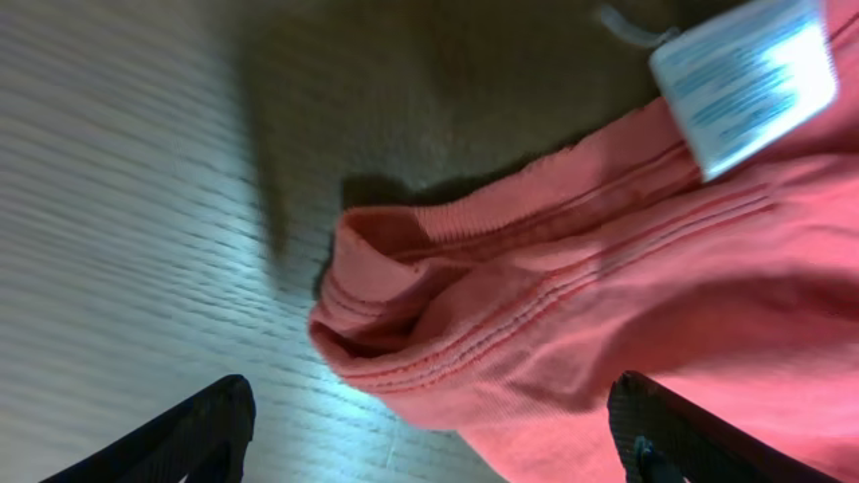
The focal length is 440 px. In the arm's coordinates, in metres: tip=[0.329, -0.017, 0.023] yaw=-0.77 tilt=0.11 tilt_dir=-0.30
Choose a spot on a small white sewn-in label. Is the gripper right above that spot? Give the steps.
Small white sewn-in label: pixel (744, 73)
Going straight down, the gripper lands at: (419, 328)
Error right in the image ≈ 0.074 m
Error up in the image ≈ 0.066 m
Image right, in the arm's axes = (cos(yaw), sin(yaw)) = (cos(-0.77), sin(-0.77)) = (0.718, -0.696)
Image up, in the arm's axes = (-sin(yaw), cos(yaw)) = (0.696, 0.718)
Move = error right × image right + error up × image up = 0.074 × (0.718, -0.696) + 0.066 × (0.696, 0.718) = (0.099, -0.004) m
New position = tip + move = (0.329, -0.017) + (0.099, -0.004) = (0.428, -0.021) m
Distance to move = √(0.099² + (-0.004)²) = 0.099 m
Lined up (within 0.02 m)? 0.099 ≥ 0.02, so no
